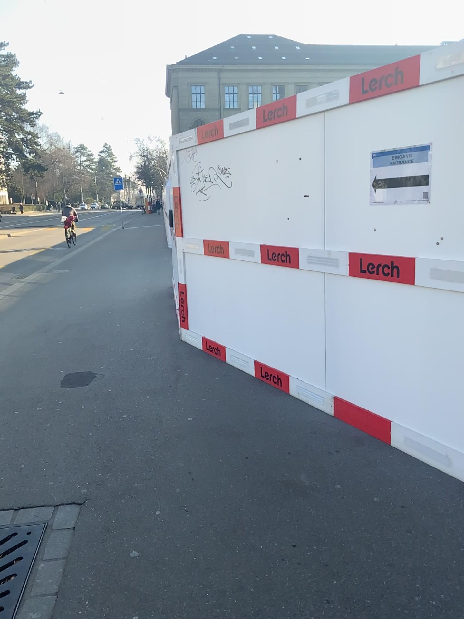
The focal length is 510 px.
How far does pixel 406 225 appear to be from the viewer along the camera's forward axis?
9.05 ft

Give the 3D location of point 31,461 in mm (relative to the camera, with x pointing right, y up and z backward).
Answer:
(-1190, -949, -3057)

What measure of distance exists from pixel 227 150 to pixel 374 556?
3.27 meters

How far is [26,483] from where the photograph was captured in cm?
282

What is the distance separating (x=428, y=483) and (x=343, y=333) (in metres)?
1.06

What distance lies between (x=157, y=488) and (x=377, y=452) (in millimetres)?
1260

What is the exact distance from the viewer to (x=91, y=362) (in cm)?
479

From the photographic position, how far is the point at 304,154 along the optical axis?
3418mm

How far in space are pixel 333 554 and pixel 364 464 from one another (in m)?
0.77

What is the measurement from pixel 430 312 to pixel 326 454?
997 millimetres

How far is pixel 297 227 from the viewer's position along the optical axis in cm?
359

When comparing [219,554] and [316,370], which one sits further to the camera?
[316,370]

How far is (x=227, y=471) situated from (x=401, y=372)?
1.14 metres

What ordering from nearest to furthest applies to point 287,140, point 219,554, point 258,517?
point 219,554 < point 258,517 < point 287,140

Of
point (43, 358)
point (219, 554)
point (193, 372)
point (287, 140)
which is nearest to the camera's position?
point (219, 554)

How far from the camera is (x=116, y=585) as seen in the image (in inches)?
80.3

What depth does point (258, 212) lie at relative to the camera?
13.1ft

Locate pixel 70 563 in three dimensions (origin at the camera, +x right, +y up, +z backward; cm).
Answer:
(-68, -111, -218)

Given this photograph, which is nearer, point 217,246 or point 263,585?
point 263,585

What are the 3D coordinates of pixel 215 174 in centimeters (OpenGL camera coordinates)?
(-14, 115, -459)

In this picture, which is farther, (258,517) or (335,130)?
(335,130)

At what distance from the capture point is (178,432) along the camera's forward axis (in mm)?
3322

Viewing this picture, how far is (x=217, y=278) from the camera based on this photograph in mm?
4812
